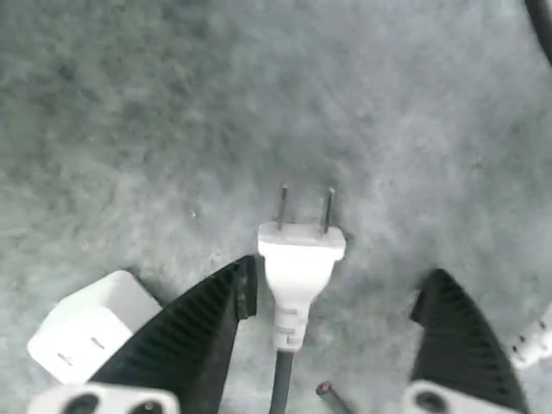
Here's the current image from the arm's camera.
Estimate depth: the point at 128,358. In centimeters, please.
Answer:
8.4 cm, roughly.
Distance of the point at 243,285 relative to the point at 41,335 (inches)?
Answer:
They're about 2.3 in apart.
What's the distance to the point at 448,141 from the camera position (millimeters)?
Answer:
The depth is 107 mm.
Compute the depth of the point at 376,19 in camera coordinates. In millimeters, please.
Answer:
Estimated at 94 mm.
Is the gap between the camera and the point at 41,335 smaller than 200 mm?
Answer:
Yes
